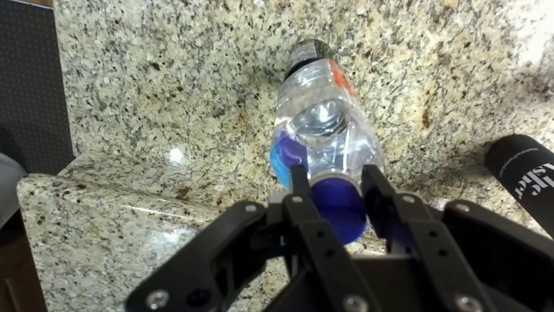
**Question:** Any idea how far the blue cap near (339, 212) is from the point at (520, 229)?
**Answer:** approximately 6.8 centimetres

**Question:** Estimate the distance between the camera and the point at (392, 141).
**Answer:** approximately 46.6 centimetres

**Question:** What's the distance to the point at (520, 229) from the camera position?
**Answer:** approximately 10.9 centimetres

